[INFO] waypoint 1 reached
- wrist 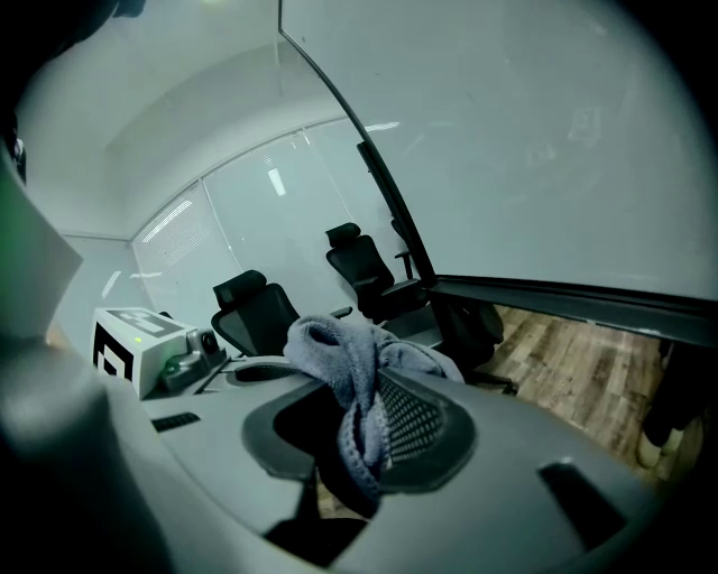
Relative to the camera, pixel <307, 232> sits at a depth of 1.12 meters.
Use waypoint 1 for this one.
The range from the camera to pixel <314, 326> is 0.10 meters.
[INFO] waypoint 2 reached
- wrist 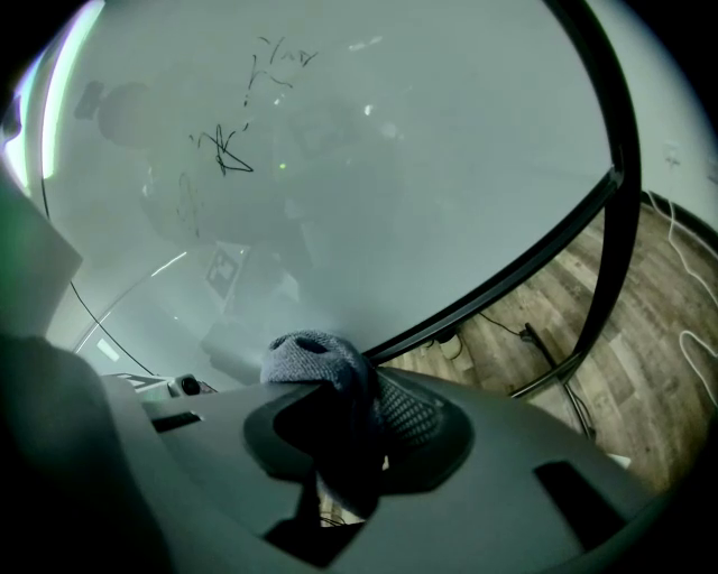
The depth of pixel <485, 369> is 0.51 meters.
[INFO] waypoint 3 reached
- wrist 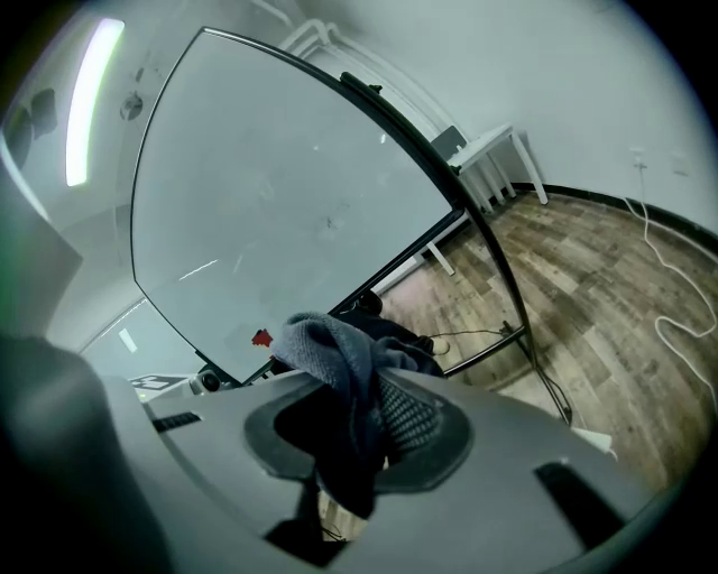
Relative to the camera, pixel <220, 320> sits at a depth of 0.42 meters.
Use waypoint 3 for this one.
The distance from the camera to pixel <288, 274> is 0.31 meters.
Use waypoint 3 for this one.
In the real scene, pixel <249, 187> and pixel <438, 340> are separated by 1.00 meters, point to point.
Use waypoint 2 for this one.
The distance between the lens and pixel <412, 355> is 0.81 meters.
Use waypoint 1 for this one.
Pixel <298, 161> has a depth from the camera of 1.06 meters.
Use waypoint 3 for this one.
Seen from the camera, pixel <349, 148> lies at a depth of 0.21 meters.
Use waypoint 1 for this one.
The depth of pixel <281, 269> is 1.09 meters.
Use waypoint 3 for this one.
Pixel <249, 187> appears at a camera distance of 0.24 meters.
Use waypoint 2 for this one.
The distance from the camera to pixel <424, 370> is 0.70 meters.
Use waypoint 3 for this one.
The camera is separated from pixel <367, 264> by 0.29 meters.
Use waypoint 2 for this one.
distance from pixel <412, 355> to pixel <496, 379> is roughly 0.41 meters
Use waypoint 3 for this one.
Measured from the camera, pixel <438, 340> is 0.86 meters away.
